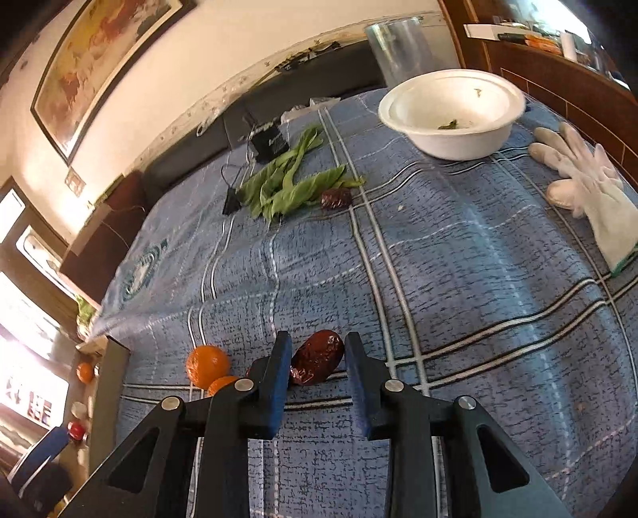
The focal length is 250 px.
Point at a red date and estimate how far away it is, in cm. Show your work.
Pixel: (317, 357)
Opposite edges: (291, 385), (339, 335)
Size in the image = sqrt((339 - 291)^2 + (385 - 335)^2) = 69 px
Actual size: about 3.6 cm
Distance = focal length * actual size / size in the image = 250 * 3.6 / 69 = 13.0 cm
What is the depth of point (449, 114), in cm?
19.8
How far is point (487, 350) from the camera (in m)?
0.093
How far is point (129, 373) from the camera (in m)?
0.215
